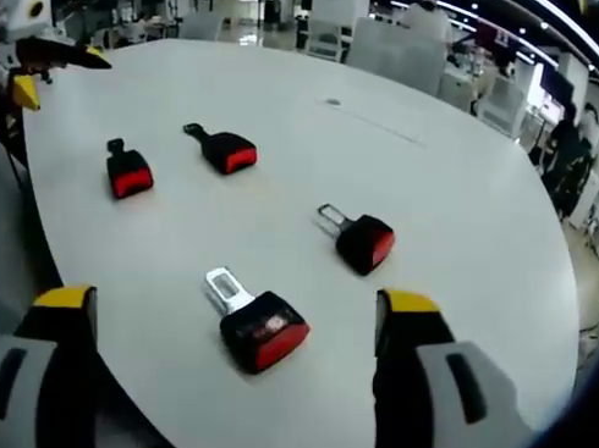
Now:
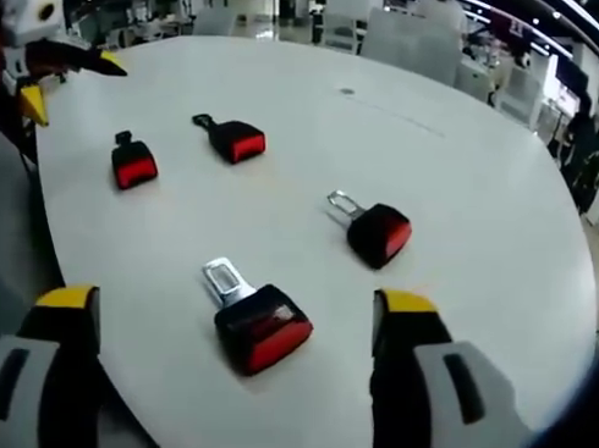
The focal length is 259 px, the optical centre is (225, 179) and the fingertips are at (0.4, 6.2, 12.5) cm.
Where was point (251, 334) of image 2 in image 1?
[254, 337]
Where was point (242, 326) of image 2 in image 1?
[246, 330]
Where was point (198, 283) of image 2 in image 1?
[201, 292]
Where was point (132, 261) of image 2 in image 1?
[133, 271]
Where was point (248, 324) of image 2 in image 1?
[252, 328]
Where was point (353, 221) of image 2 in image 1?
[342, 232]
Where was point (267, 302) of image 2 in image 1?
[267, 307]
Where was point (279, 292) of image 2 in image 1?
[278, 298]
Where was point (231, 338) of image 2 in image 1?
[236, 342]
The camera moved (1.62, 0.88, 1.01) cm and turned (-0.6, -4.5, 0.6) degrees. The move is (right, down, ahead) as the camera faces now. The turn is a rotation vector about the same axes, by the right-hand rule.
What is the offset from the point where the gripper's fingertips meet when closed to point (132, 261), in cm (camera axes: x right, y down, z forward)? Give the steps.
Same point in image 1: (133, 271)
Lens distortion: significant, but it mostly cancels in the depth
Without the rotation = (133, 271) rotated by (0.6, 4.5, -0.6) degrees = (157, 267)
Parallax in x = 157 - 132 = 25 px
Pixels from centre = 157 - 225 = -68 px
Depth = (focal length × move right - pixels from centre × move ahead) / parallax = (259 × 1.62 - (-68) × 1.01) / 25 = (419.58 - (-68.68)) / 25 = 488.26 / 25 = 19.5 cm
Right of the camera ≈ -7.7 cm
Down from the camera ≈ 6.8 cm
From the fingertips = (right, down, depth) - fingertips = (-7.7, 6.8, 19.5) - (0.4, 6.2, 12.5) = (-8.1, 0.6, 7.0) cm
Between the fingers? no
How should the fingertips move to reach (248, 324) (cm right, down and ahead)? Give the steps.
Same point in image 1: (252, 328)
Lens distortion: significant, but it mostly cancels in the depth
Without the rotation = (252, 328) rotated by (0.6, 4.5, -0.6) degrees = (274, 326)
Parallax in x = 274 - 248 = 26 px
Pixels from centre = 274 - 225 = 49 px
Depth = (focal length × move right - pixels from centre × move ahead) / parallax = (259 × 1.62 - 49 × 1.01) / 26 = (419.58 - 49.49) / 26 = 370.09 / 26 = 14.2 cm
Right of the camera ≈ 1.4 cm
Down from the camera ≈ 9.0 cm
From the fingertips = (right, down, depth) - fingertips = (1.4, 9.0, 14.2) - (0.4, 6.2, 12.5) = (1.0, 2.8, 1.7) cm
Between the fingers? no
